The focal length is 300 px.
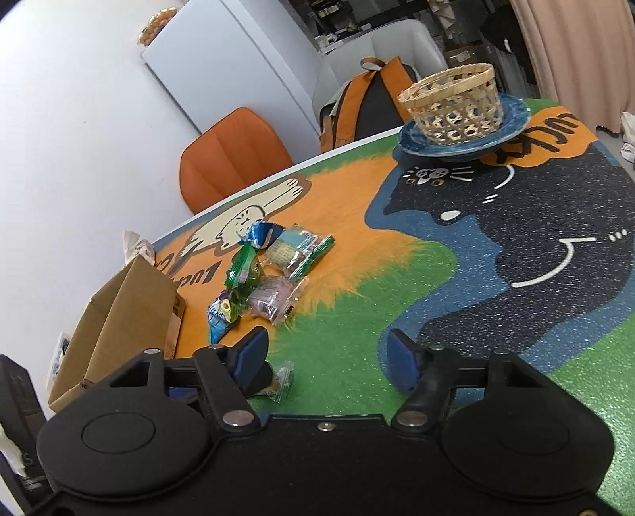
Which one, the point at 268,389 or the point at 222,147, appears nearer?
the point at 268,389

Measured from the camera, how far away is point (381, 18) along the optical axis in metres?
2.17

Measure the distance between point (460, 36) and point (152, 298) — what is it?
2.90 metres

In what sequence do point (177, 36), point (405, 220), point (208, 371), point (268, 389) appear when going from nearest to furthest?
point (208, 371), point (268, 389), point (405, 220), point (177, 36)

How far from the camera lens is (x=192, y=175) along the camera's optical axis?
1097 millimetres

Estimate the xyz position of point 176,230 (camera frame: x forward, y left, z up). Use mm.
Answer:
(752, 417, 89)

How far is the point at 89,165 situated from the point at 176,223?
1.443ft

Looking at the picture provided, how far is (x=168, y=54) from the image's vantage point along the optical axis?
2.922 ft

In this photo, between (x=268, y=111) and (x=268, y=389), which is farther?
(x=268, y=111)

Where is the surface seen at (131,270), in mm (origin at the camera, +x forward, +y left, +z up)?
(307, 237, -11)

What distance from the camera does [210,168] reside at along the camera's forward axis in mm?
1111

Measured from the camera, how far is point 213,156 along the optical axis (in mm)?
1100

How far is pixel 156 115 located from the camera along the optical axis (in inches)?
39.74

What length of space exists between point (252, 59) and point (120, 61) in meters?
0.64

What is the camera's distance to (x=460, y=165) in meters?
0.28

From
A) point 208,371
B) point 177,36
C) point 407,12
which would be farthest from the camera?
point 407,12

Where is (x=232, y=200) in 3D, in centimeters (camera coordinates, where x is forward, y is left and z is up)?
(61.0, 20.2, 13.2)

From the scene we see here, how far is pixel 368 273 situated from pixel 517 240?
0.399 feet

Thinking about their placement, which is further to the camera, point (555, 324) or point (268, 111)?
point (268, 111)

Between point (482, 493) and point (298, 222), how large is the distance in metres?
0.35

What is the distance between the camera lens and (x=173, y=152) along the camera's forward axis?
1082 mm

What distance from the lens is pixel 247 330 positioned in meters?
0.27

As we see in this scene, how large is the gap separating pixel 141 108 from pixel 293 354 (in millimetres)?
1267
